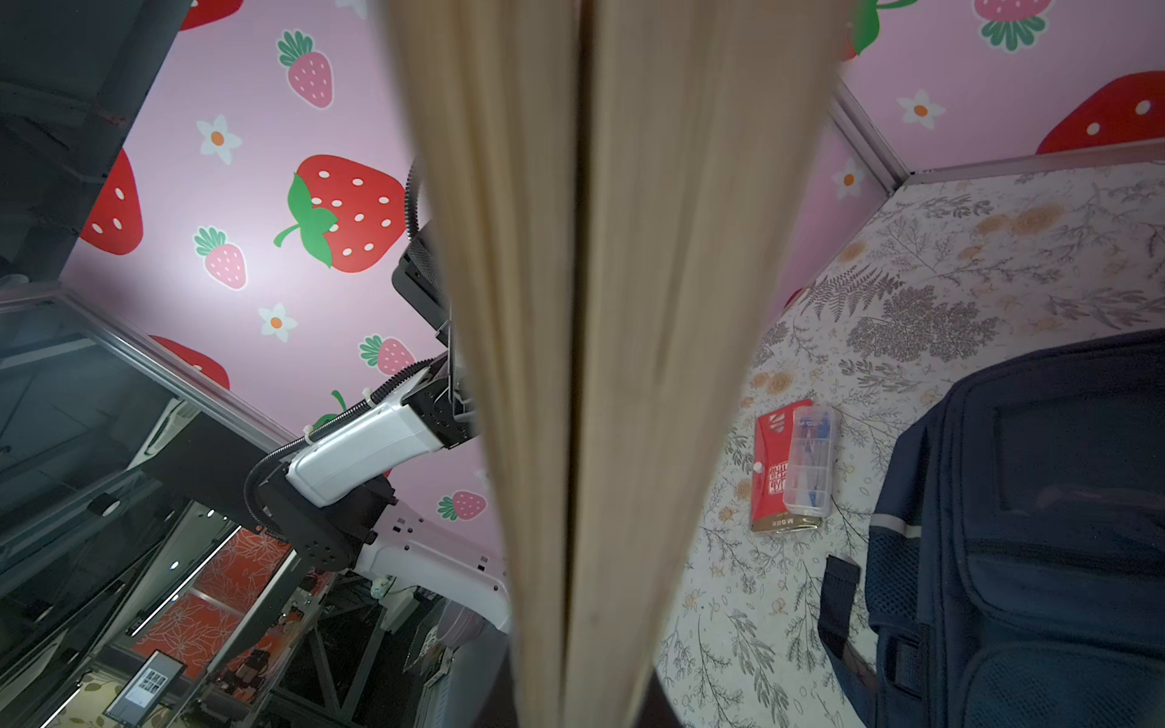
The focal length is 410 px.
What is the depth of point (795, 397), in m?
0.549
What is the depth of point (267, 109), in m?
0.608
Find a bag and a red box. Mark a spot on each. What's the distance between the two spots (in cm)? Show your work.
Bag: at (1017, 557), depth ≈ 24.8 cm
Red box: at (774, 519), depth ≈ 45.4 cm
Difference in the image plane ≈ 7.4 cm
Depth difference = 45.4 − 24.8 = 20.6 cm
Straight-line distance = √(difference in the image plane² + depth difference²) = √(7.4² + 20.6²) = 21.9 cm
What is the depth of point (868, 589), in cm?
31.3
